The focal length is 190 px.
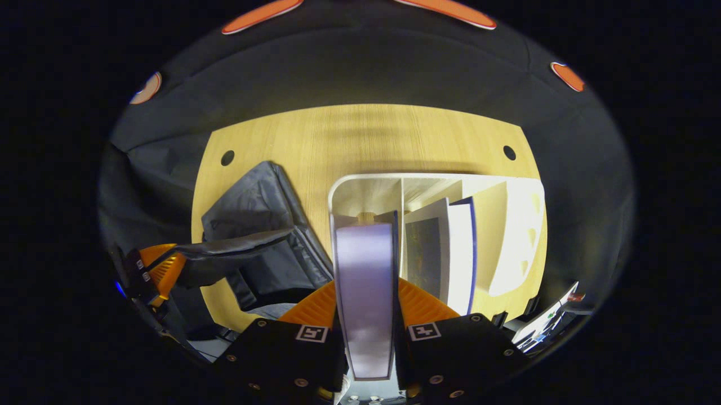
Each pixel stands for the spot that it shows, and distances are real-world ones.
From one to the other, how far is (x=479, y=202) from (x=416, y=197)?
0.124 m

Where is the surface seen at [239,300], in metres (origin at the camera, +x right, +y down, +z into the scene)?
(-0.281, 0.244, 0.290)

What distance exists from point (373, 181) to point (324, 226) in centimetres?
18.7

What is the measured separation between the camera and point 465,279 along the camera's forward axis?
0.415ft

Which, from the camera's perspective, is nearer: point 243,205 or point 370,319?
point 370,319

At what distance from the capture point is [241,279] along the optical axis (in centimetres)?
30.7

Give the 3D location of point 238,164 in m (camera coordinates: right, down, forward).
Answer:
(-0.330, -0.130, 0.390)

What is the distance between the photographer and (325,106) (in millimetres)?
429

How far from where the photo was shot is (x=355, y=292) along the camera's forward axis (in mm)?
90

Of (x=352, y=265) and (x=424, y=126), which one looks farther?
(x=424, y=126)

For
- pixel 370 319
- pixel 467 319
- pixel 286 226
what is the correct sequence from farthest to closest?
pixel 286 226, pixel 370 319, pixel 467 319

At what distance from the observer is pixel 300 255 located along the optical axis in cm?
32.3

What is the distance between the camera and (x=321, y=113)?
424mm

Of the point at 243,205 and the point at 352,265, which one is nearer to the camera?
the point at 352,265

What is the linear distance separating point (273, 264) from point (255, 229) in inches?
3.59

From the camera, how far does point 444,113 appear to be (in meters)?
0.421

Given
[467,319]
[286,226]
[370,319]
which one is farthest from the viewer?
[286,226]

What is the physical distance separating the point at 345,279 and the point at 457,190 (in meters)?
0.194

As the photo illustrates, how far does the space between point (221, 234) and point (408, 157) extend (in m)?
0.475

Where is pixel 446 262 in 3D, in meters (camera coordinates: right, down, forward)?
(0.073, 0.054, 0.135)

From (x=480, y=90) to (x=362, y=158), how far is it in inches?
14.22

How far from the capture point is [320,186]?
37.3 centimetres

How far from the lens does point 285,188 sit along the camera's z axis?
1.163 ft
